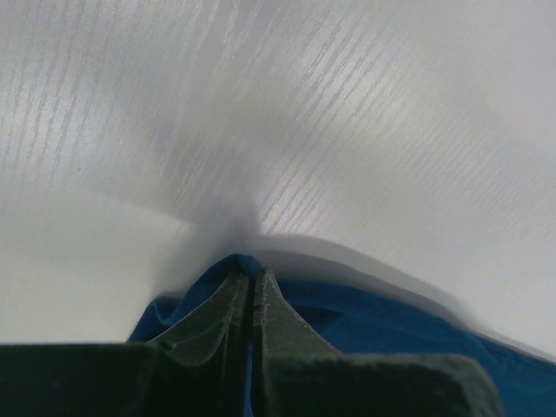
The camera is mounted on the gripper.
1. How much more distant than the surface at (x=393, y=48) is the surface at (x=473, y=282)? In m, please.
~0.068 m
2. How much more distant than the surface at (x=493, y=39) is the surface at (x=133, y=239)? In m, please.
~0.022 m
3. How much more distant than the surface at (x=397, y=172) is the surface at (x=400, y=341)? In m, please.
~0.047 m
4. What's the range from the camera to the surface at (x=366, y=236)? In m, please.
~0.167 m
